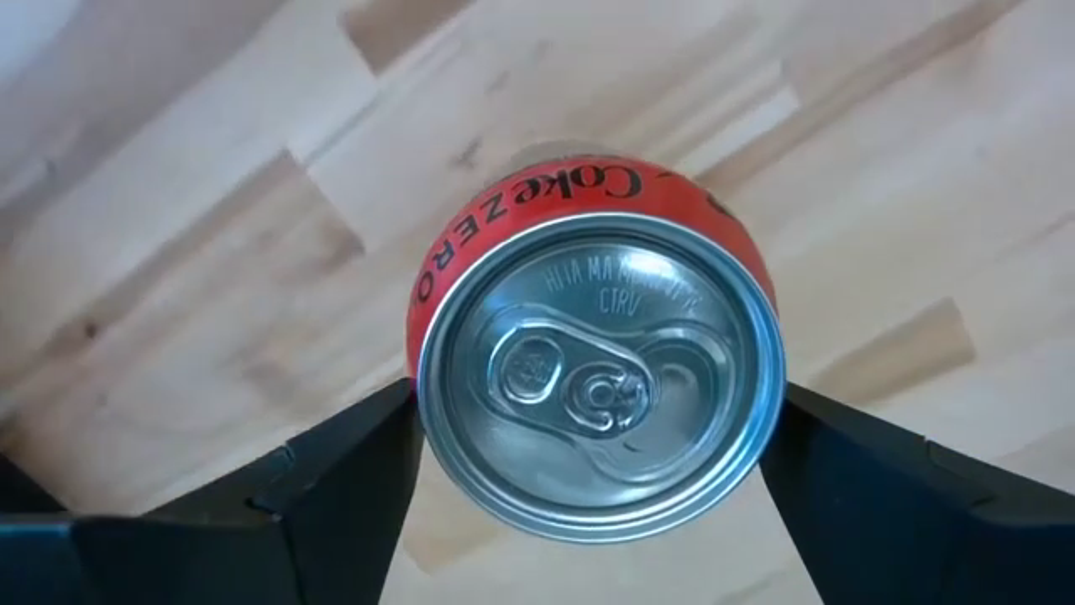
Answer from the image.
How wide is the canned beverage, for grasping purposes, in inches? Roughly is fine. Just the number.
2
